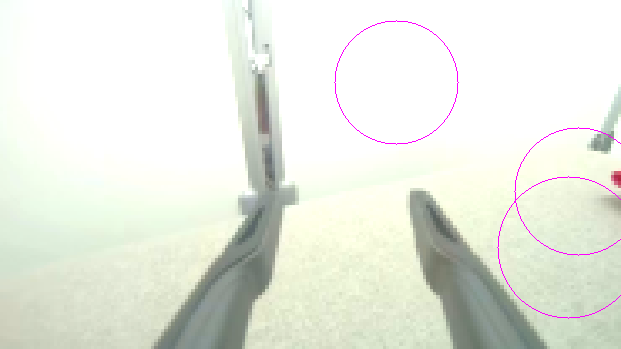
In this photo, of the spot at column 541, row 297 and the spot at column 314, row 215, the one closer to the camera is the spot at column 541, row 297.
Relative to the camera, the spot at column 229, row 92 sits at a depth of 548 mm.
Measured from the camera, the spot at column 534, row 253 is 252 mm away.
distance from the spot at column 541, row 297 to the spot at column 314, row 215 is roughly 219 mm
